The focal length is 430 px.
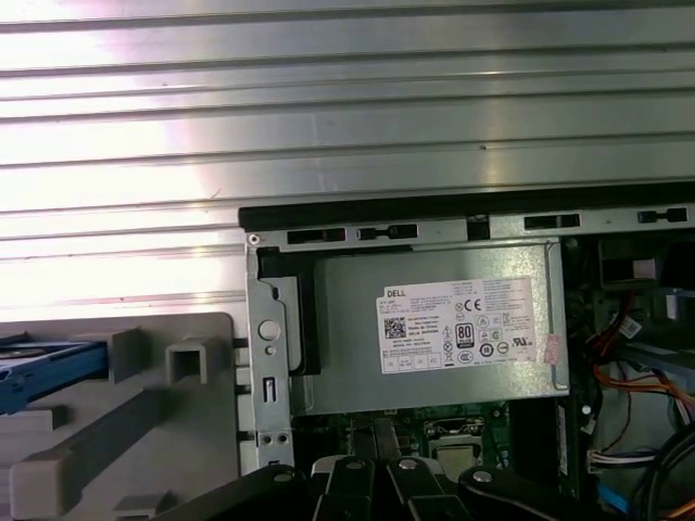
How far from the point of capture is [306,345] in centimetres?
19.7

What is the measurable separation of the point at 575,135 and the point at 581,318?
16.1 cm

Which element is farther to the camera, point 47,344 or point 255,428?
point 47,344

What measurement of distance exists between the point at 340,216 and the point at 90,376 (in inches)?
9.26

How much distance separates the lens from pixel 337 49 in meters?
0.368

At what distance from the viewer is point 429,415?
1.146 ft

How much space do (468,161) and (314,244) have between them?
225mm

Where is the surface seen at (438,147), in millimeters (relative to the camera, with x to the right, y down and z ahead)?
(78, -103, 371)

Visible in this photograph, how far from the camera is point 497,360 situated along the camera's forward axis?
21.1cm

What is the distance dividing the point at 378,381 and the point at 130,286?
0.256 meters

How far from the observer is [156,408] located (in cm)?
35.6

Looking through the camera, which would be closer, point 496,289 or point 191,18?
point 496,289

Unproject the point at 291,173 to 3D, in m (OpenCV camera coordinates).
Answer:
(-0.048, -0.079, 0.367)

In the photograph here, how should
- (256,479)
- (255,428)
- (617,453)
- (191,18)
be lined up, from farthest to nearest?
1. (191,18)
2. (617,453)
3. (255,428)
4. (256,479)

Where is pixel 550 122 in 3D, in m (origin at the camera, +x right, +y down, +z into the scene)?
(0.177, -0.126, 0.374)

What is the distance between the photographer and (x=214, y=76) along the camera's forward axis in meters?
0.366

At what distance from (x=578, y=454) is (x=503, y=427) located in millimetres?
57

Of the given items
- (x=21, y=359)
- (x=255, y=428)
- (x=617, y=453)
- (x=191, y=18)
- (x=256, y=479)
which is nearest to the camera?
(x=256, y=479)

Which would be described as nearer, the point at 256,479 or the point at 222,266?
the point at 256,479

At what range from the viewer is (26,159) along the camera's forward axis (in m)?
0.362

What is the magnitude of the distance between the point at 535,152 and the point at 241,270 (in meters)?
0.275

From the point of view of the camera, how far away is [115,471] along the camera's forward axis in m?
0.355

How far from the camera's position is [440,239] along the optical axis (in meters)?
0.202
